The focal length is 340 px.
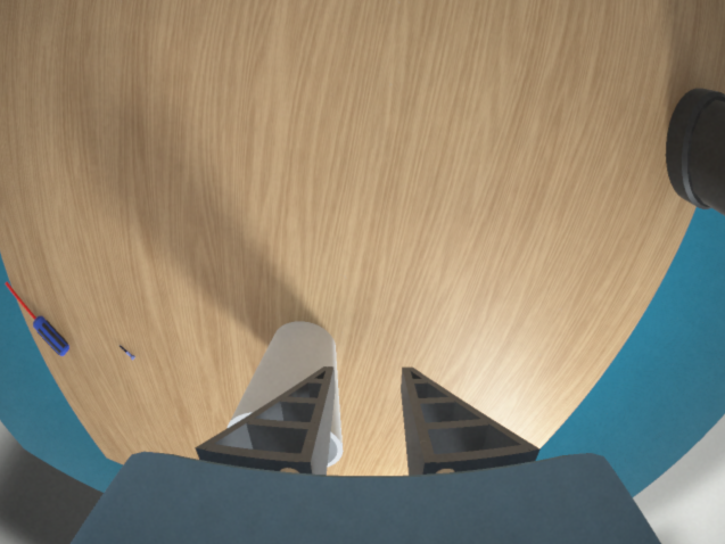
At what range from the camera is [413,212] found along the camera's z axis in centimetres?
19.2

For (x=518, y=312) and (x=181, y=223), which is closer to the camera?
(x=181, y=223)

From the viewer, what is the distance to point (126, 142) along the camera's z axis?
0.550 feet

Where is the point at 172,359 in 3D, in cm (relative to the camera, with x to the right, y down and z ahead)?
(-16.7, 7.6, 26.1)

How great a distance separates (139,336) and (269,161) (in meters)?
0.198

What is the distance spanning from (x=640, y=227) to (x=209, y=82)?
0.297m

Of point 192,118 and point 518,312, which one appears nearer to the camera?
point 192,118

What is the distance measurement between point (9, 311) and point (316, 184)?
2552 mm

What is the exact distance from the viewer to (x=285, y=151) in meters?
0.175

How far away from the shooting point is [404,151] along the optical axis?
17.4 centimetres

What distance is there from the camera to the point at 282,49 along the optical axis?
146 mm

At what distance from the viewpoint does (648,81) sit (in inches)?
5.42

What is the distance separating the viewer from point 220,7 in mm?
131

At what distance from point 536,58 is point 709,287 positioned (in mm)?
2076

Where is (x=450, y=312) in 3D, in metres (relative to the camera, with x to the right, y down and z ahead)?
(0.060, 0.028, 0.228)

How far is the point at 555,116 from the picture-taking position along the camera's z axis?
0.520 feet

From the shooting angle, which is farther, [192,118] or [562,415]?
[562,415]

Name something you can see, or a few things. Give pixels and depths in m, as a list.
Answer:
- screwdriver (46, 329): 0.240 m
